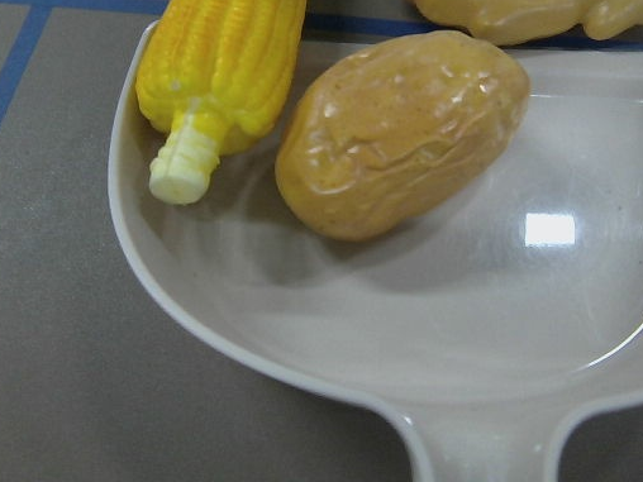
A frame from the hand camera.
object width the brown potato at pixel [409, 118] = 2.3 in.
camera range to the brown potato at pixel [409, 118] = 7.5 in.
